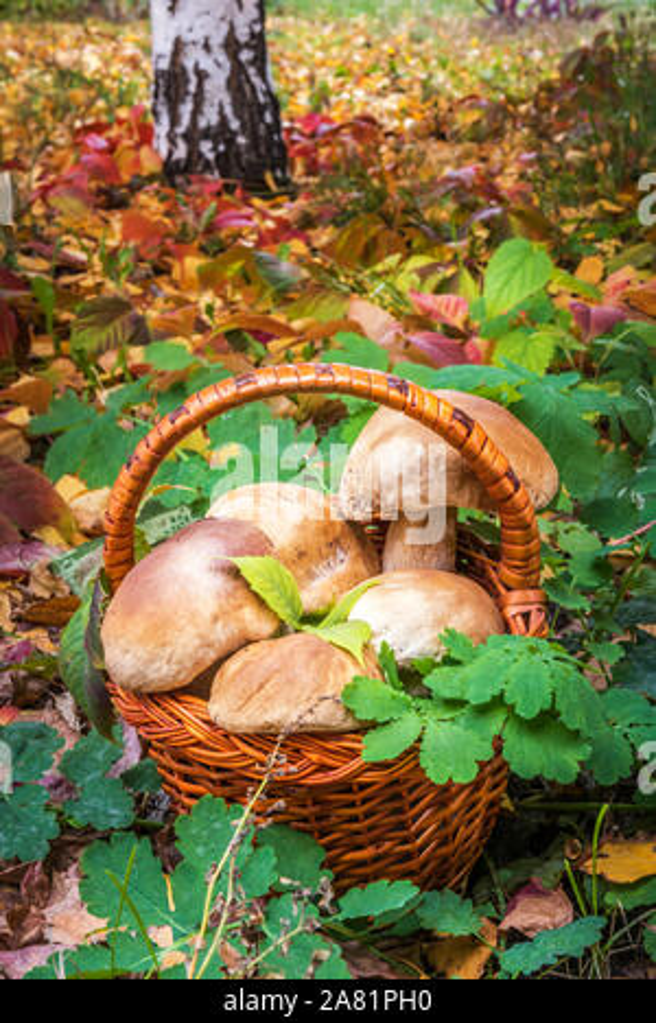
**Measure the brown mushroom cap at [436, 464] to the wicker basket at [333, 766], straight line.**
20.4 cm.

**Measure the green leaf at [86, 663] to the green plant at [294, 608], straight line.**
14.0 cm.

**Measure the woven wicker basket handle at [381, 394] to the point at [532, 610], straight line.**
16.8 cm.

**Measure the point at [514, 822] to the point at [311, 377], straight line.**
33.7 cm.

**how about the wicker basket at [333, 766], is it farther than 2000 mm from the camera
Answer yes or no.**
No.

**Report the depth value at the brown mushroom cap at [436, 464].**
90.8 cm.

